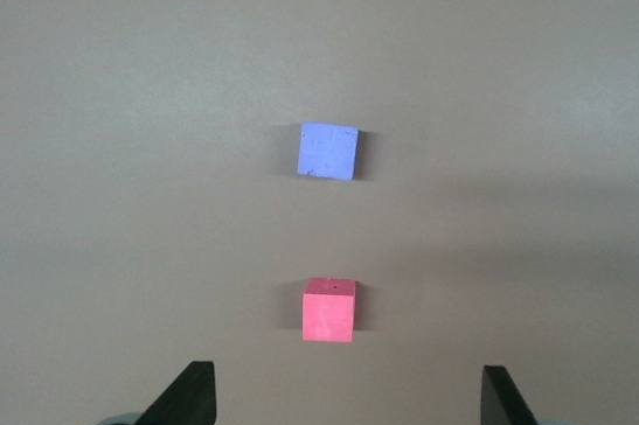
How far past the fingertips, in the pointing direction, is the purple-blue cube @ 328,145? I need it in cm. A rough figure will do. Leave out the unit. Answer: 35
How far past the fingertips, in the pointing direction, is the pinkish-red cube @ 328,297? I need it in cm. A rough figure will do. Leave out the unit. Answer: 37
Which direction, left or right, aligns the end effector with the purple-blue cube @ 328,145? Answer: left
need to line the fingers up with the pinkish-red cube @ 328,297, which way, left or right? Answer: left
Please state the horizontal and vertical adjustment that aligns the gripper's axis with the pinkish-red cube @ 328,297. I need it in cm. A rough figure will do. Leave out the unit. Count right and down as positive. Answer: [-5, 6]
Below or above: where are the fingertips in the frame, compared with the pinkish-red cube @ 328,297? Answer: below
